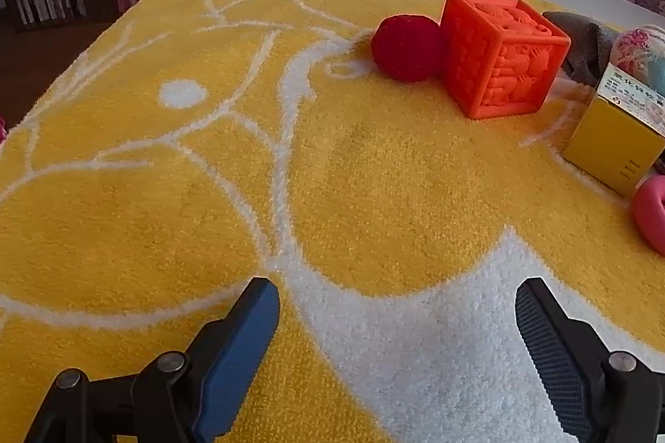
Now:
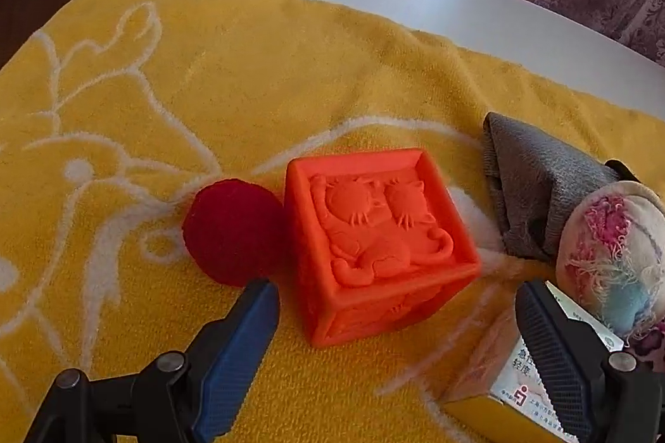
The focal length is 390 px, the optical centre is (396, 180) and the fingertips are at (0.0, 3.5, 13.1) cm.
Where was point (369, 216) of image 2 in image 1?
[503, 16]
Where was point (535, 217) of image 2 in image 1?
[590, 59]
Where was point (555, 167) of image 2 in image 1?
[595, 23]
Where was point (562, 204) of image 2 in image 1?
[605, 41]
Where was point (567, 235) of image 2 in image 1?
[613, 55]
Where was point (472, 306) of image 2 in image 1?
[563, 108]
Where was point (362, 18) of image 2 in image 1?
out of view
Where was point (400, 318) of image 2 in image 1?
[524, 95]
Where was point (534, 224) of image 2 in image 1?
[591, 63]
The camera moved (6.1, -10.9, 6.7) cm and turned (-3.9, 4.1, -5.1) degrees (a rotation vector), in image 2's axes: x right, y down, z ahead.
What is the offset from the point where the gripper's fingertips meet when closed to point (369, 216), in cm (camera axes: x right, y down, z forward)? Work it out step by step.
Match in image 1: (503, 16)
Lens distortion: too large to triangulate
Depth ≈ 12.2 cm
Right of the camera = (x − centre x) × depth ÷ focal length = (369 − 396) × 12.2 ÷ 390 = -0.8 cm
Down from the camera = (y − centre y) × depth ÷ focal length = (216 − 180) × 12.2 ÷ 390 = 1.1 cm
Offset = (right, down, depth) − fingertips = (-0.8, 1.1, 12.2) − (0.0, 3.5, 13.1) = (-0.8, -2.4, -0.9) cm
Between the fingers? no
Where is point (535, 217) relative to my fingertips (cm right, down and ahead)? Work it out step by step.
Match in image 1: (590, 59)
Lens distortion: too large to triangulate
Depth ≈ 17.9 cm
Right of the camera ≈ 6.7 cm
Down from the camera ≈ 1.8 cm
Offset = (right, down, depth) − fingertips = (6.7, 1.8, 17.9) − (0.0, 3.5, 13.1) = (6.7, -1.7, 4.8) cm
Between the fingers? no
